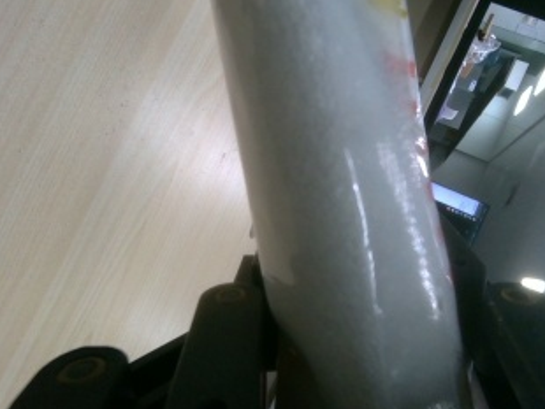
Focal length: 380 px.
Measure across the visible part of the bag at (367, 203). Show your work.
Physical size ≈ 3.5 cm
Endpoints: (254, 223), (432, 192)
Size in pixels = sqrt((432 - 254)^2 + (223 - 192)^2) = 181 px
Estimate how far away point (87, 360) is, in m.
0.061
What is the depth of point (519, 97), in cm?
406.4
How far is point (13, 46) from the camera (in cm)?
15.5
